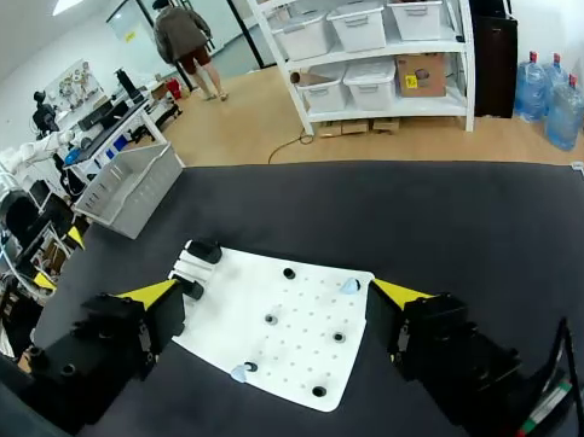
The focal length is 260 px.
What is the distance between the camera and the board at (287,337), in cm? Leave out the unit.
25.8
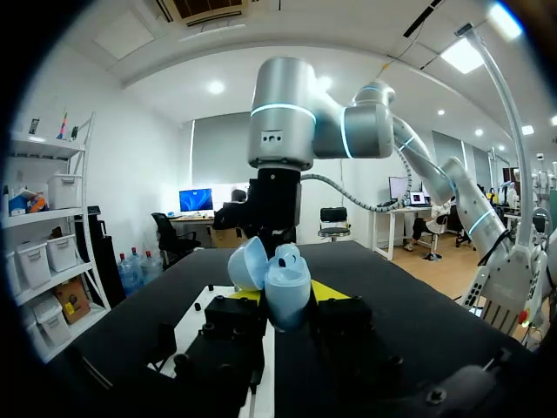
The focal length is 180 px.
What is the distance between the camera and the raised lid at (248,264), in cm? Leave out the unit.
10.9
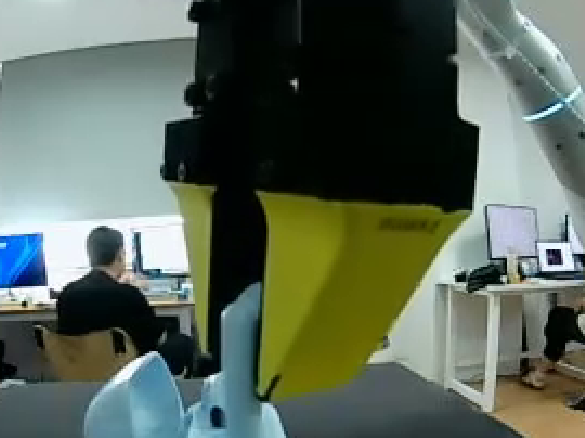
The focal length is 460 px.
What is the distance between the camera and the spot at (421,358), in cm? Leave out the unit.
278.9
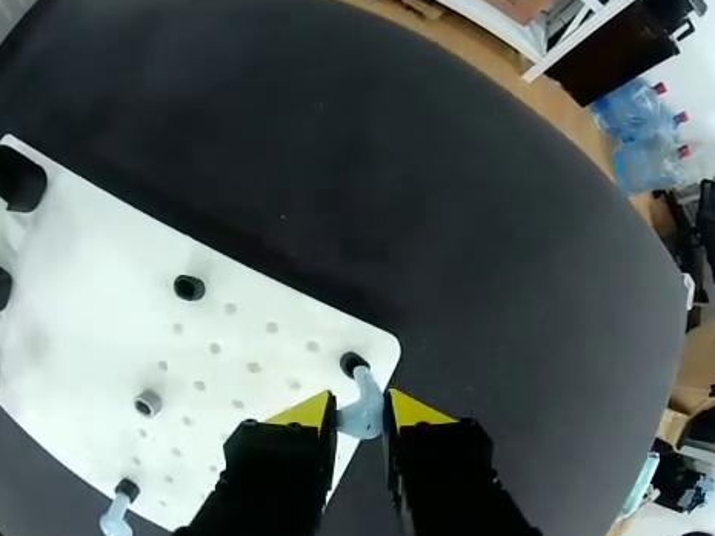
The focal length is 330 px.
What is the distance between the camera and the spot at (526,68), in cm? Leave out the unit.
118.4
